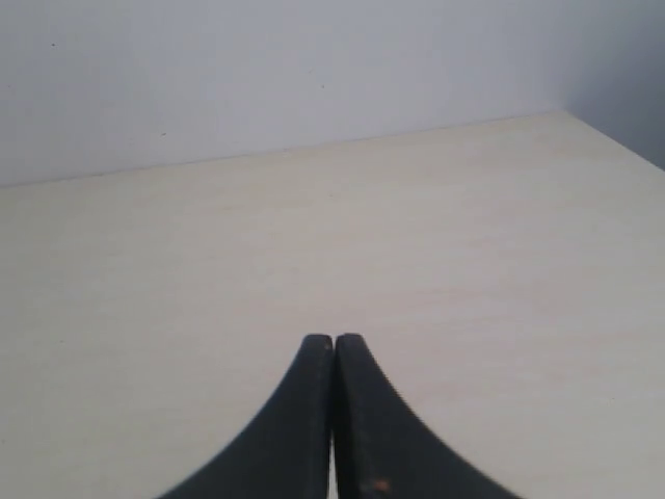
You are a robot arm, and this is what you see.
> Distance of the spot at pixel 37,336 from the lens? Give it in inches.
16.0 in
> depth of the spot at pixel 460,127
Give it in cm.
72.0 cm
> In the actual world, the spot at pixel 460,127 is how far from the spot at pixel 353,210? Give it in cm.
26.2 cm
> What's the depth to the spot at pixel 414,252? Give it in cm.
47.7 cm
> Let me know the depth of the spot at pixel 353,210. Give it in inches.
21.6 in
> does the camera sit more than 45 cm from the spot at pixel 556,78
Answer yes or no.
yes
